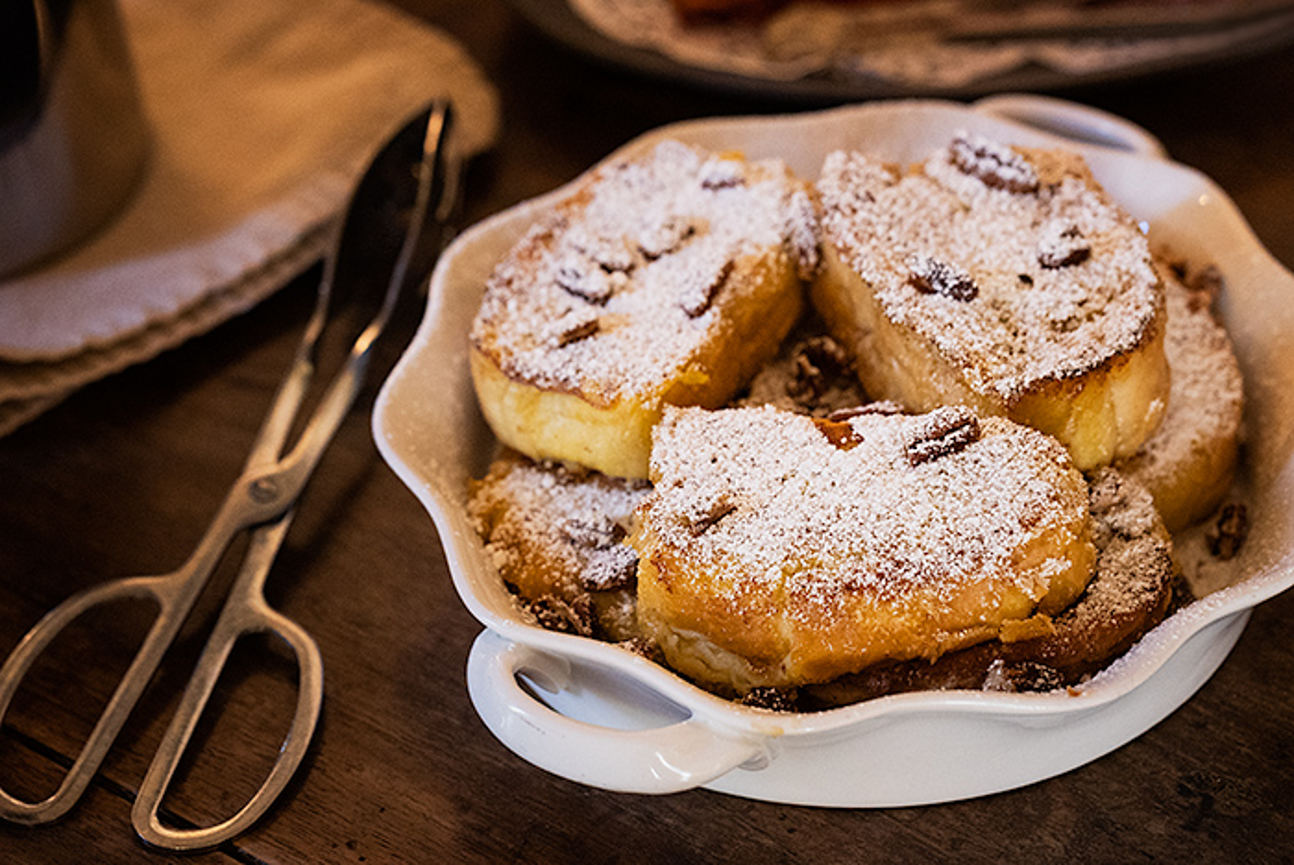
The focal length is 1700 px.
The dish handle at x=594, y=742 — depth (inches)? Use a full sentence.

The dish handle at x=594, y=742 appears at a camera distance of 16.0 inches.

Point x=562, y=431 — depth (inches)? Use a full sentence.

Point x=562, y=431 appears at a camera distance of 19.1 inches.

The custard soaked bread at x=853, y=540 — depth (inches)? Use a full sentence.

The custard soaked bread at x=853, y=540 appears at a camera distance of 16.7 inches.

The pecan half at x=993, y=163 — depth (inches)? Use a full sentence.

The pecan half at x=993, y=163 appears at a camera distance of 20.5 inches.

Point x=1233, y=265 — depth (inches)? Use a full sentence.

Point x=1233, y=265 appears at a camera distance of 20.9 inches.

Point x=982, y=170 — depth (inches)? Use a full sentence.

Point x=982, y=170 appears at a camera distance of 20.5 inches.

